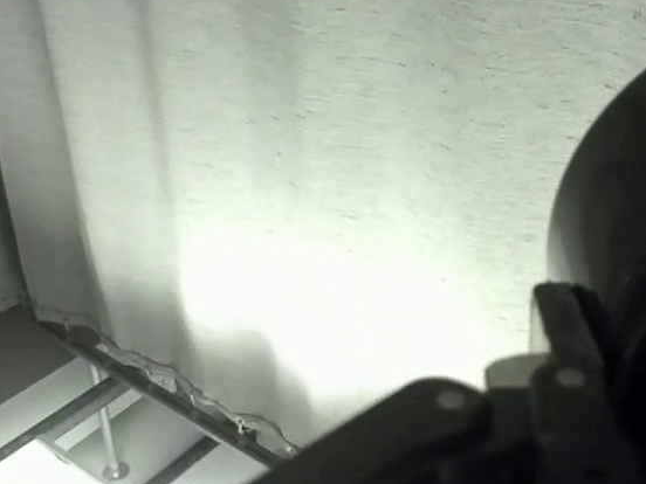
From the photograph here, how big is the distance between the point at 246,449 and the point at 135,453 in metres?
0.603

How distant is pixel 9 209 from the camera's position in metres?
2.351

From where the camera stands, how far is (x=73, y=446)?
2286 millimetres

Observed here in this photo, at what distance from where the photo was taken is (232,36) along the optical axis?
53.70 inches

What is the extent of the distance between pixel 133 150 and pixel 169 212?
0.452 ft

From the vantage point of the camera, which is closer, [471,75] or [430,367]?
[471,75]

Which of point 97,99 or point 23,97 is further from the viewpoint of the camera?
point 23,97

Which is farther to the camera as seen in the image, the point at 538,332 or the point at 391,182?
the point at 391,182

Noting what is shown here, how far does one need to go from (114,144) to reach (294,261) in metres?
0.512

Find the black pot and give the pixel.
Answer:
(614, 156)

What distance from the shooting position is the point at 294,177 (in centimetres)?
138.9

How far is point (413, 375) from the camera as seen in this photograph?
1.386 m

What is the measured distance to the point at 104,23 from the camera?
5.325 feet

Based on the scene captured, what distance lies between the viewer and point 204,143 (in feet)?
5.028

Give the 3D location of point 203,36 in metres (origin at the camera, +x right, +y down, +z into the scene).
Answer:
(-0.192, -0.334, 1.419)

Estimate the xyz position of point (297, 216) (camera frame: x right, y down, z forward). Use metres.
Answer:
(-0.040, -0.042, 1.427)

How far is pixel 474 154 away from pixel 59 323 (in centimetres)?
160.1

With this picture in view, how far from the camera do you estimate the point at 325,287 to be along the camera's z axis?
4.754 feet
